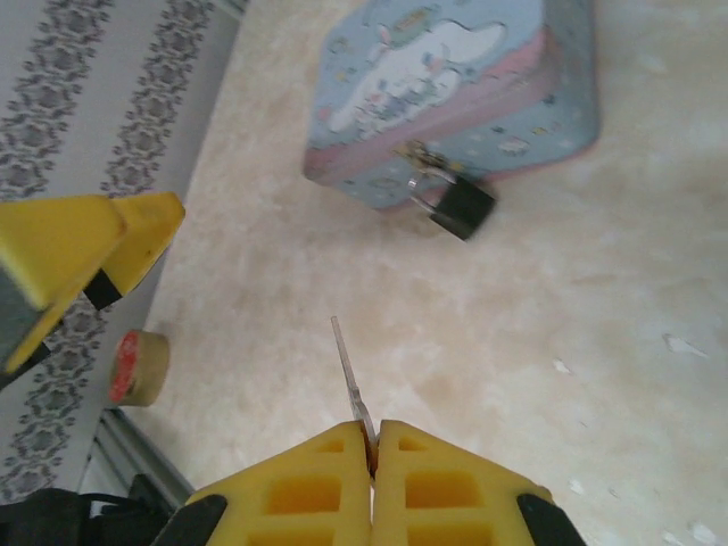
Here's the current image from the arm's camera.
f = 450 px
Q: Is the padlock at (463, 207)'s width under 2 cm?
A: no
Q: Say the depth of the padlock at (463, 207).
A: 27.3 cm
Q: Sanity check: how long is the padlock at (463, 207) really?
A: 5.1 cm
